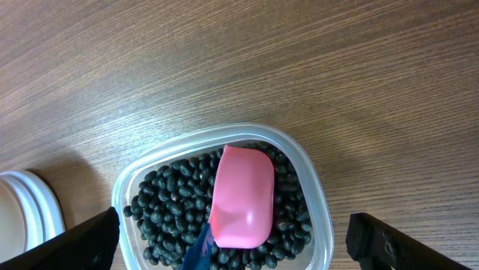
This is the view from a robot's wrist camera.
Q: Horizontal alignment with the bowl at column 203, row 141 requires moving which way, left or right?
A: left
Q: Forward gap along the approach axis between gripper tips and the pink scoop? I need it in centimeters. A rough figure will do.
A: 5 cm
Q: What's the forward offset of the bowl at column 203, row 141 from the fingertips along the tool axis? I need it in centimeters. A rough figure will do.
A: 8 cm
